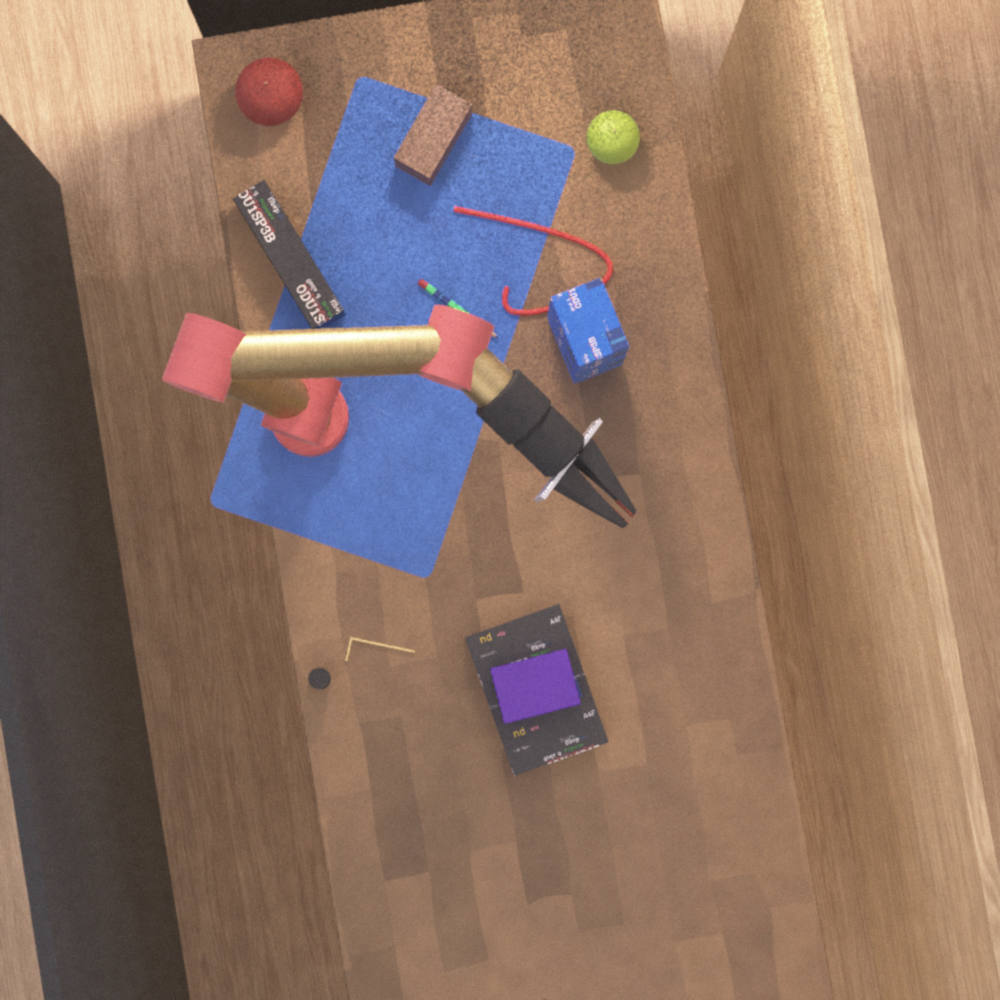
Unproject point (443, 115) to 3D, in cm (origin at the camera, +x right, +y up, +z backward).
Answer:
(-6.9, 47.1, -329.3)

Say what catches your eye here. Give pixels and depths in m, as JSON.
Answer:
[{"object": "book", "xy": [548, 728], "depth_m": 3.268}]

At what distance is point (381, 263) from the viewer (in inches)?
131.32

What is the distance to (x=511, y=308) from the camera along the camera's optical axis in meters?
3.326

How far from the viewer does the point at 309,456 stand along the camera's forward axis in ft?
10.855

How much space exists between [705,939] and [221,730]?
3.408ft

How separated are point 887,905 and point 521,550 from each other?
0.865 meters

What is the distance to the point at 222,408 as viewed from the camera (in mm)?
4083

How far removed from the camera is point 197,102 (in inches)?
162.11

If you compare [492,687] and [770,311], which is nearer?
[492,687]

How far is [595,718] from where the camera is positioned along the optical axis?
10.724 ft

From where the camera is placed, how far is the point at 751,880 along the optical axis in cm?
328.2

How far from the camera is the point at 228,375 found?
9.785ft

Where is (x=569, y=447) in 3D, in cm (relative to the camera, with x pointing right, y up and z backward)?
(8.0, 6.0, -309.0)

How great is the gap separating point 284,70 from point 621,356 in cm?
54.3

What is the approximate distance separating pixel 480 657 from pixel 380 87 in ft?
2.368
